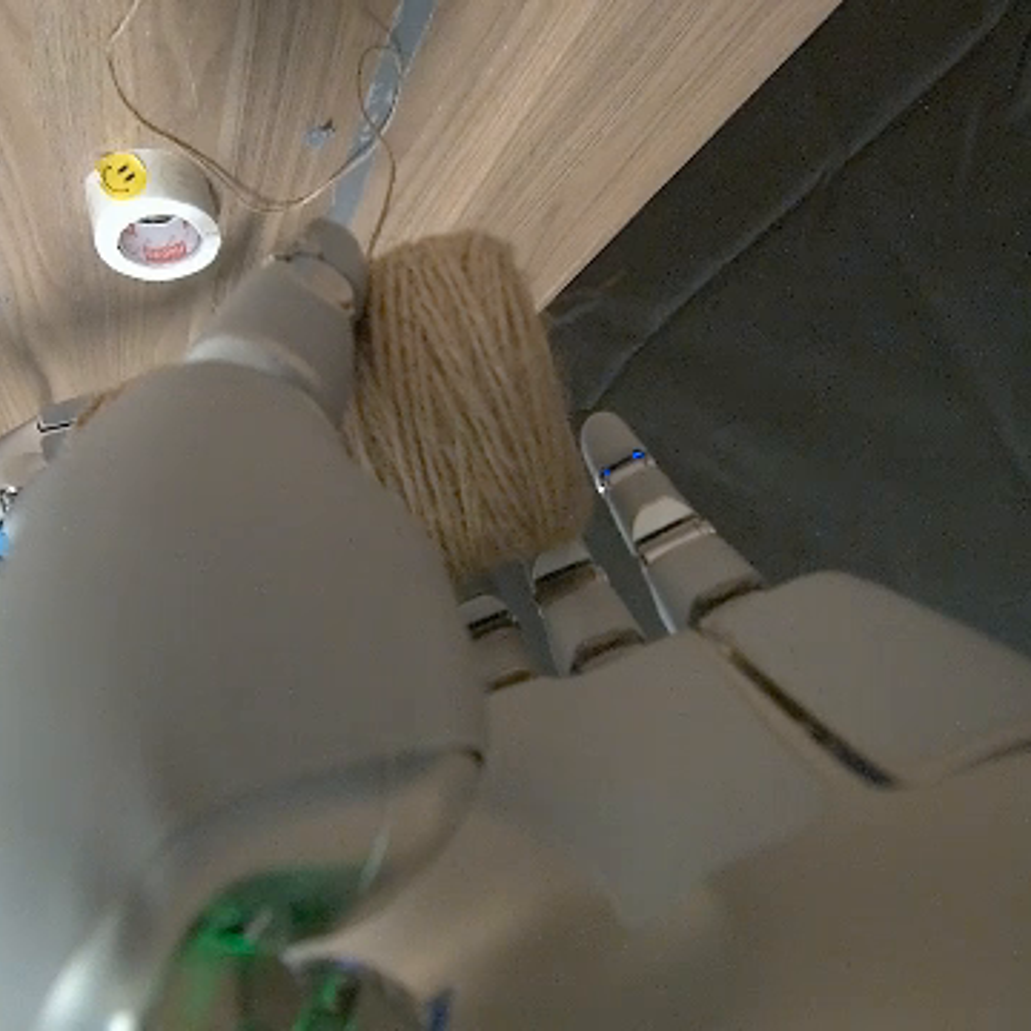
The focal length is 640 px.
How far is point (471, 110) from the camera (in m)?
0.37
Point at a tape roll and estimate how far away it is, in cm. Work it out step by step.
Position in the image: (156, 196)
Opposite edges: (92, 221), (217, 208)
Apparent size = sqrt((217 - 92)^2 + (221 - 208)^2) = 126 px
Real size: about 6.3 cm
Distance from the camera = focal length * real size / apparent size = 640 * 6.3 / 126 = 32.0 cm
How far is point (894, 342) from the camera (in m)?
0.37
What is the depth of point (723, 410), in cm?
48.7
